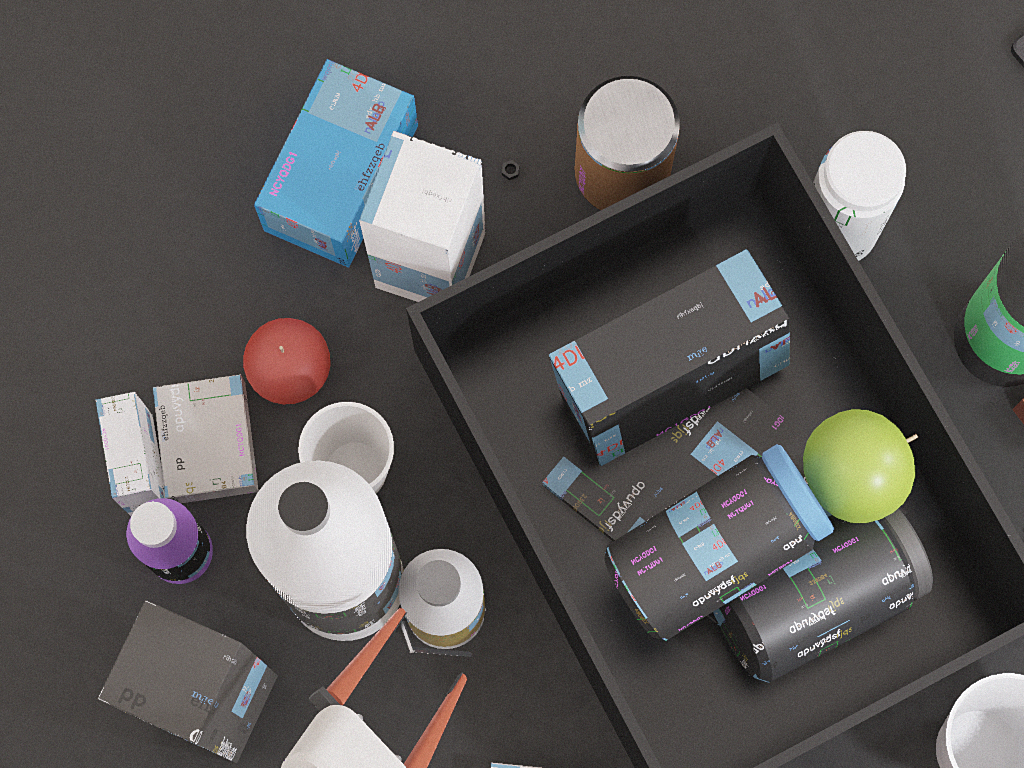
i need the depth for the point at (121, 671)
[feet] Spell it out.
four feet
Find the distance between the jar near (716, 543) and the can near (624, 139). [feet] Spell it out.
one foot
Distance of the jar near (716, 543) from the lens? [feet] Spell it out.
five feet
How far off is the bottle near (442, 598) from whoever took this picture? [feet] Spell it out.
five feet
